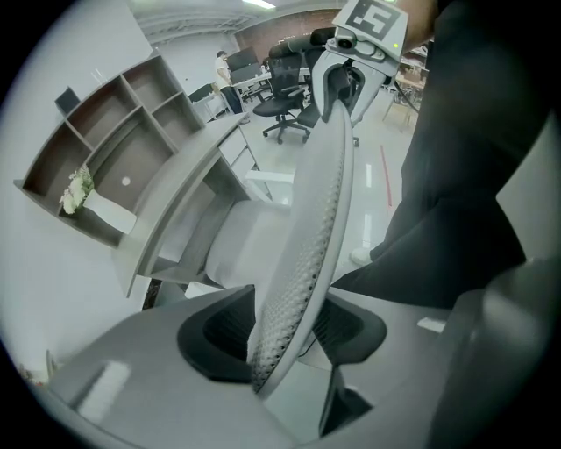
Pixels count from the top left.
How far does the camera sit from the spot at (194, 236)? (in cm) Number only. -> 81.2
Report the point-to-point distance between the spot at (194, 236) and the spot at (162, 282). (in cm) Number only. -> 45.3
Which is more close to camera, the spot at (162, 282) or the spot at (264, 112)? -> spot at (162, 282)
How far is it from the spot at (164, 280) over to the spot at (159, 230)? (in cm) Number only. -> 21.8
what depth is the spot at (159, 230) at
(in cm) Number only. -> 39.1
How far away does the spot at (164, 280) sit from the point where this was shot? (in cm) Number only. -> 42.2
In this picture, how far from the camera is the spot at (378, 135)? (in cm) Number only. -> 131.7
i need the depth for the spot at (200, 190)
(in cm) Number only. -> 89.9
